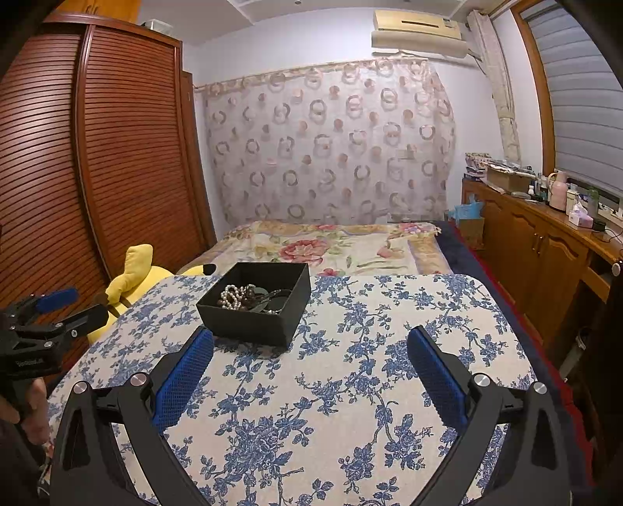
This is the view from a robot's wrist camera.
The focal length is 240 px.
From where the picture was taken, point (371, 278) is about 41 cm away.
The z-distance from the camera to point (322, 171) is 204 cm.
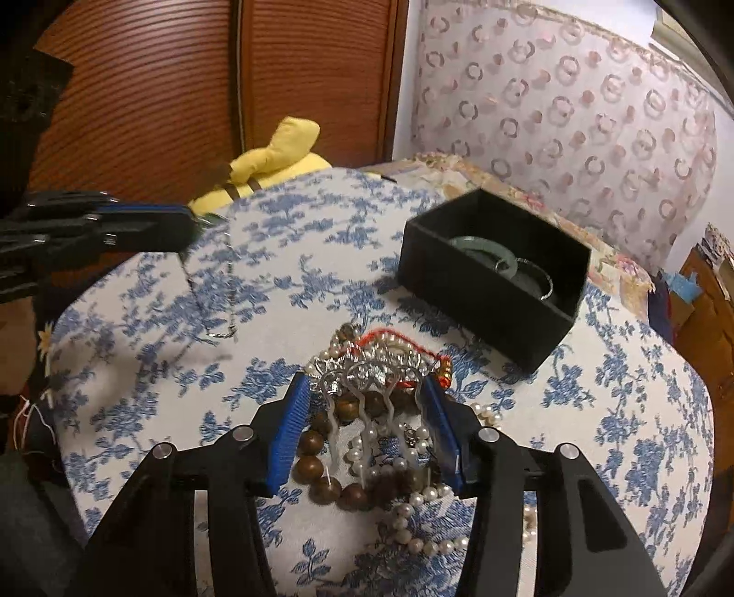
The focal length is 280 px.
From where the picture was taken, point (296, 126) is about 52 cm away.
The z-distance from the camera to point (406, 300) is 22 cm.
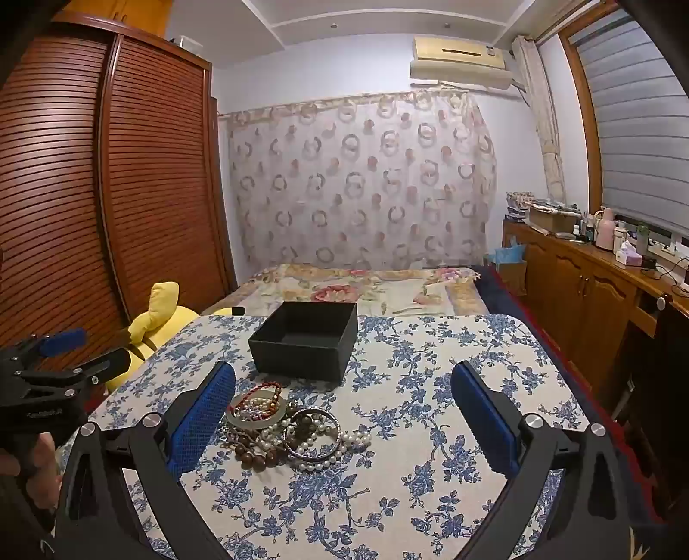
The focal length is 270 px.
From where the picture was taken, point (359, 182) is about 206 cm away.
The z-distance from the camera to point (316, 169) is 206 cm.
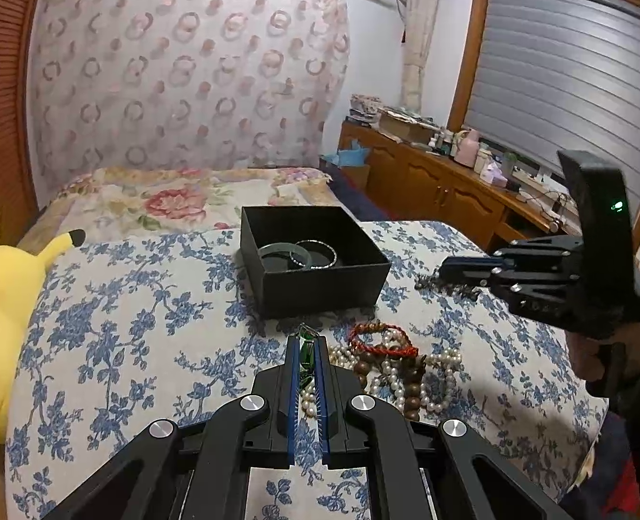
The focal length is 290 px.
From where the picture was taken, point (198, 412) is about 18 cm away.
The z-distance from the camera to point (281, 254) is 36 cm.
